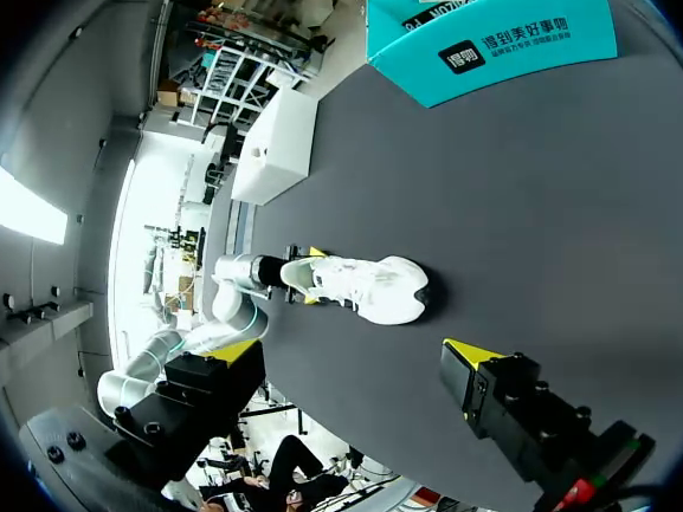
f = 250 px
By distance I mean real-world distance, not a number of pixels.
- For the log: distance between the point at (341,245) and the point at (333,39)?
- 376.4 cm.
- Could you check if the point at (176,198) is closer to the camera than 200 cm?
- No.
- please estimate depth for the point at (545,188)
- 22.6 cm.
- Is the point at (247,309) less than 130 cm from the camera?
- Yes.
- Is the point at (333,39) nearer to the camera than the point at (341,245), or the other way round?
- The point at (341,245).
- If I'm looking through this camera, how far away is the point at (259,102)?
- 379.5 cm.
